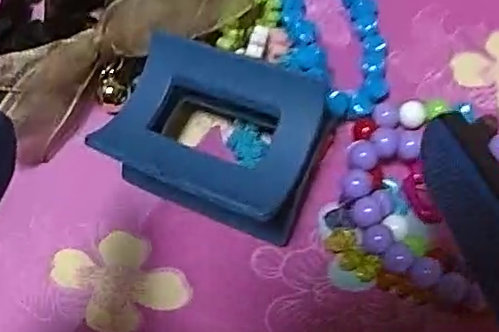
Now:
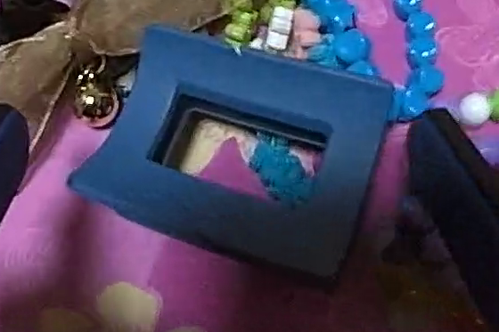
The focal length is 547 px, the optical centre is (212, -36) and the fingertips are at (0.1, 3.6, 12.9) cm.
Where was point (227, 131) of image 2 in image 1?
[214, 120]
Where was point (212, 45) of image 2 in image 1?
[200, 48]
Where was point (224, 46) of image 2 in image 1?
[209, 49]
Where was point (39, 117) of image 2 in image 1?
[68, 100]
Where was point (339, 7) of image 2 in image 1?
[306, 28]
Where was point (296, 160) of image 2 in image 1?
[261, 141]
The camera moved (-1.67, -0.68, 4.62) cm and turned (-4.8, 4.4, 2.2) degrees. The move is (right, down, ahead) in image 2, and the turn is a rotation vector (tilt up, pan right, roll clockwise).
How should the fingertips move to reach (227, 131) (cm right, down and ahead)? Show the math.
In image 1: (214, 120)
Lens distortion: small
Without the rotation = (214, 120) rotated by (4.8, -4.4, -2.2) degrees = (177, 72)
Disparity in y = 72 - 131 = -59 px
Pixels from centre = 72 - (-36) = 108 px
Depth = (focal length * move down - pixels from centre * move ahead) / disparity = (547 * (-0.68) - 108 * 4.62) / (-59) = (-371.96 - 498.96) / (-59) = -870.92 / (-59) = 14.8 cm
Right of the camera ≈ 0.4 cm
Down from the camera ≈ 4.7 cm
From the fingertips = (right, down, depth) - fingertips = (0.4, 4.7, 14.8) - (0.1, 3.6, 12.9) = (0.3, 1.1, 1.9) cm
Between the fingers? no
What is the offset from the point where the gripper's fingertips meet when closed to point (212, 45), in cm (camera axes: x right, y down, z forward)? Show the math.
In image 1: (200, 48)
Lens distortion: small
Without the rotation = (200, 48) rotated by (4.8, -4.4, -2.2) degrees = (160, 3)
Disparity in x = 160 - 212 = -52 px
Pixels from centre = 160 - 212 = -52 px
Depth = (focal length * move right - pixels from centre * move ahead) / disparity = (547 * (-1.67) - (-52) * 4.62) / (-52) = (-913.49 - (-240.24)) / (-52) = -673.25 / (-52) = 12.9 cm
Right of the camera = (x - centre x) * depth / focal length = (212 - 212) * 12.9 / 547 = 0.0 cm
Down from the camera = (y - centre y) * depth / focal length = (45 - (-36)) * 12.9 / 547 = 1.9 cm
From the fingertips = (right, down, depth) - fingertips = (0.0, 1.9, 12.9) - (0.1, 3.6, 12.9) = (-0.1, -1.7, 0.0) cm
Between the fingers? maybe
